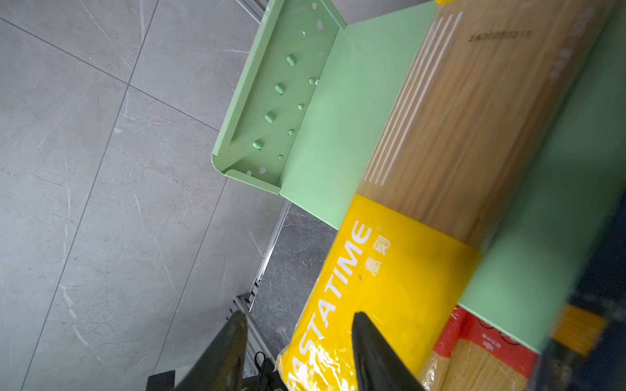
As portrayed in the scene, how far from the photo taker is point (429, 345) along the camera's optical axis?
10.7cm

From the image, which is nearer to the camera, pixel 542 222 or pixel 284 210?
pixel 542 222

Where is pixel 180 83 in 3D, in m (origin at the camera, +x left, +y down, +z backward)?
(0.268, -0.233, -0.488)

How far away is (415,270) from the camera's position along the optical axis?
0.107 metres

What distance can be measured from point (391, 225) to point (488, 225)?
0.140 ft

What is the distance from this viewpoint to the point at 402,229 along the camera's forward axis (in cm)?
11.3

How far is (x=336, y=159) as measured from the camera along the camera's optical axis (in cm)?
21.8

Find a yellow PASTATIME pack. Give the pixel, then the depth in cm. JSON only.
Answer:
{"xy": [389, 263], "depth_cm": 11.3}

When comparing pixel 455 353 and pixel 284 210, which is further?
pixel 284 210

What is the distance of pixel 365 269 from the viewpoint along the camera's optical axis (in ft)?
0.391

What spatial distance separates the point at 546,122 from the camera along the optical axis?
0.102 meters

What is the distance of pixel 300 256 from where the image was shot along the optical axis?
0.581 m

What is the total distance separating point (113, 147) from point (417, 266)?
22.37 inches

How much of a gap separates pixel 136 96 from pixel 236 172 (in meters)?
0.383

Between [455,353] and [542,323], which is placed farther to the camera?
[455,353]

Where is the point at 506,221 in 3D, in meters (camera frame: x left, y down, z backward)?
(-0.110, 0.013, -0.117)

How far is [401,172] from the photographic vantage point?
0.401 feet

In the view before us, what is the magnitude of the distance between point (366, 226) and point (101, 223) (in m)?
0.576
